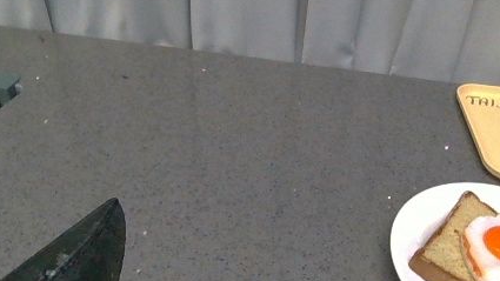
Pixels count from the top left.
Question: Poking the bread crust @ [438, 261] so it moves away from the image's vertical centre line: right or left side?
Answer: Left

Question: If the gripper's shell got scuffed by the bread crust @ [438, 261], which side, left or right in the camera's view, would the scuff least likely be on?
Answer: Left

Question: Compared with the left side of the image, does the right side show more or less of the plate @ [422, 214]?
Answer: More

